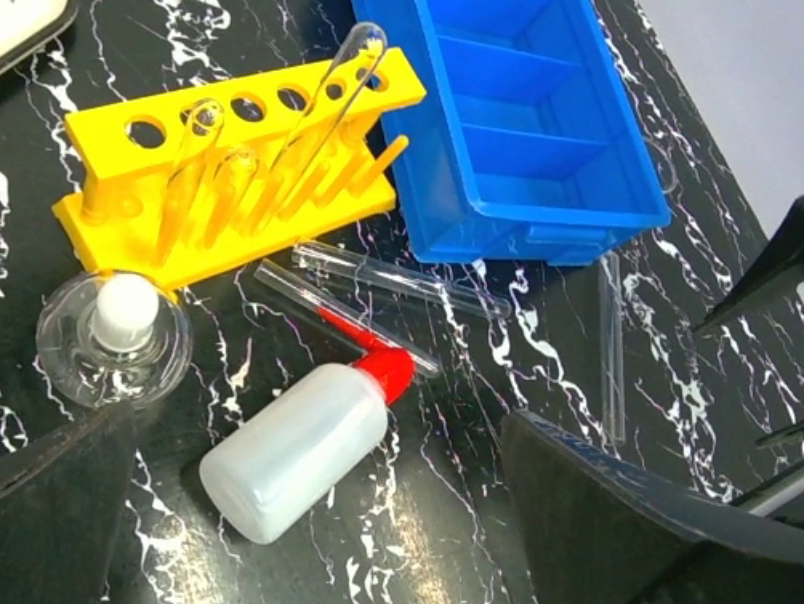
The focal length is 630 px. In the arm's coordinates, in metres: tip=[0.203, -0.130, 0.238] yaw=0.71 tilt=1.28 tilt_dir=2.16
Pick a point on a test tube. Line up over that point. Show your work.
Test tube: at (317, 257)
Where the gripper would land: (160, 518)
Error right in the picture ≈ 0.088 m
Error up in the picture ≈ 0.184 m
Picture right, in the arm's axes = (cos(yaw), sin(yaw)) = (cos(0.71), sin(0.71)) = (0.758, 0.652)
Picture up, in the arm's axes = (-sin(yaw), cos(yaw)) = (-0.652, 0.758)
Move = error right * picture right + error up * picture up = 0.088 * (0.758, 0.652) + 0.184 * (-0.652, 0.758) = (-0.053, 0.197) m
Goal = tip + move = (0.203, -0.130) + (-0.053, 0.197) = (0.150, 0.067) m
Distance to move = sqrt((-0.053)^2 + 0.197^2) = 0.204 m
Lined up to begin with (within 0.02 m)? 0.204 >= 0.02, so no
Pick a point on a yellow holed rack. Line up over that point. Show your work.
Yellow holed rack: at (111, 220)
Where the gripper would land: (160, 518)
Error right in the picture ≈ -0.052 m
Error up in the picture ≈ 0.171 m
Picture right, in the arm's axes = (cos(yaw), sin(yaw)) = (cos(0.71), sin(0.71)) = (0.758, 0.652)
Picture up, in the arm's axes = (-sin(yaw), cos(yaw)) = (-0.652, 0.758)
Move = error right * picture right + error up * picture up = -0.052 * (0.758, 0.652) + 0.171 * (-0.652, 0.758) = (-0.151, 0.096) m
Goal = tip + move = (0.203, -0.130) + (-0.151, 0.096) = (0.052, -0.034) m
Distance to move = sqrt((-0.151)^2 + 0.096^2) = 0.179 m
Lined up to begin with (within 0.02 m)? 0.179 >= 0.02, so no
